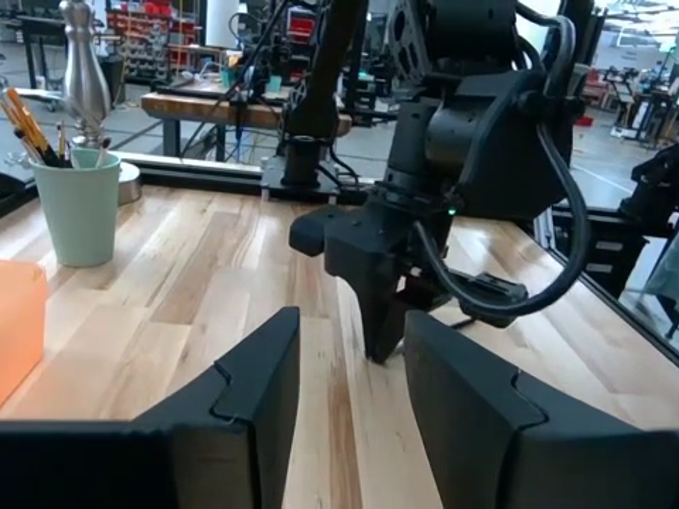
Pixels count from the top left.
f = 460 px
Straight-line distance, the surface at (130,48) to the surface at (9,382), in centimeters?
Approx. 424.4 cm.
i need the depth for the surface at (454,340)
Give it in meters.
Approx. 0.089 m.
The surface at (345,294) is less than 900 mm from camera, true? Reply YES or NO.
YES.
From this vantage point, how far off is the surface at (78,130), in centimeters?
Approx. 61.2 cm.
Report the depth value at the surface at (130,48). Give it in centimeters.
Approx. 379.4 cm.
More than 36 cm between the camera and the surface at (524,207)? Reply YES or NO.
NO.
